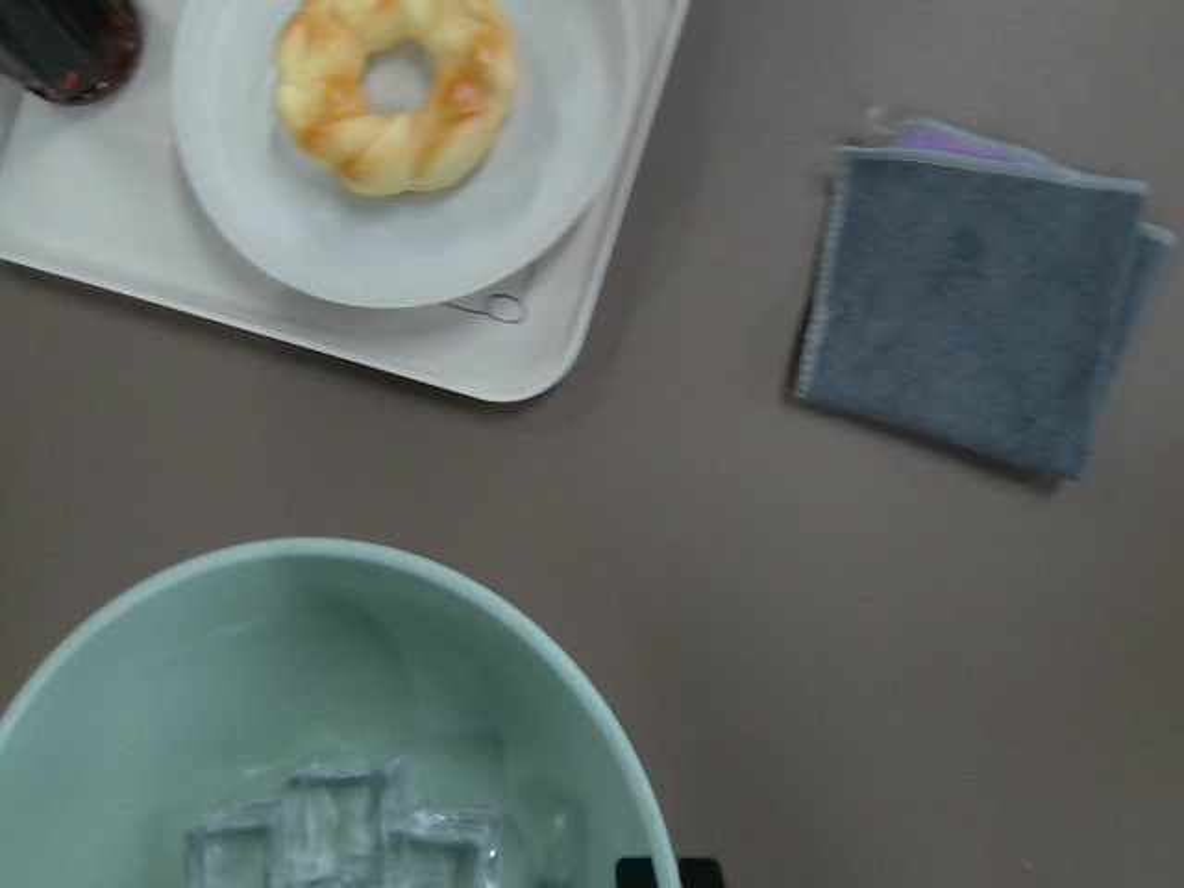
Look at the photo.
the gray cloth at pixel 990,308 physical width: 12.6 cm
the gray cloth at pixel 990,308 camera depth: 35.2 cm
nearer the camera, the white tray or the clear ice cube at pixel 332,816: the clear ice cube
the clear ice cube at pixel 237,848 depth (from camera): 17.9 cm
